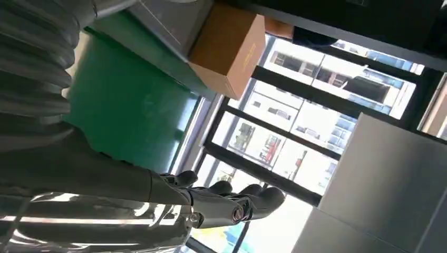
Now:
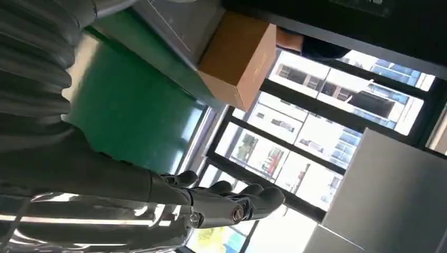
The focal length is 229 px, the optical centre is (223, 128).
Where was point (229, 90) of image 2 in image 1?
[219, 80]
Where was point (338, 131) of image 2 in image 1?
[334, 117]
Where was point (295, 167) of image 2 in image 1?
[293, 154]
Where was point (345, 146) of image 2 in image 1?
[341, 132]
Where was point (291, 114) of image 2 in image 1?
[287, 101]
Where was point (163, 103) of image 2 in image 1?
[156, 95]
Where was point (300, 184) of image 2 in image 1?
[297, 171]
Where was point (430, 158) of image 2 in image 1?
[422, 141]
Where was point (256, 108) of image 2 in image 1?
[252, 97]
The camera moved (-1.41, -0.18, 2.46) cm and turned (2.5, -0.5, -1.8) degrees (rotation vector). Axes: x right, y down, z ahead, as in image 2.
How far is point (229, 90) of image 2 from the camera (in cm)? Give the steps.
In image 1: (219, 80)
Lens distortion: small
With the camera's turn undone = (219, 80) rotated by (-2.5, 0.5, 1.8) degrees = (222, 90)
Parallax in x = 222 - 229 = -7 px, too small to triangulate
Depth by eye ~ 58.2 cm
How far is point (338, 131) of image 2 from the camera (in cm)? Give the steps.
In image 1: (334, 117)
Lens distortion: small
With the camera's turn undone = (334, 117) rotated by (-2.5, 0.5, 1.8) degrees = (337, 131)
Parallax in x = 337 - 338 = -1 px, too small to triangulate
Depth by eye ~ 260.4 cm
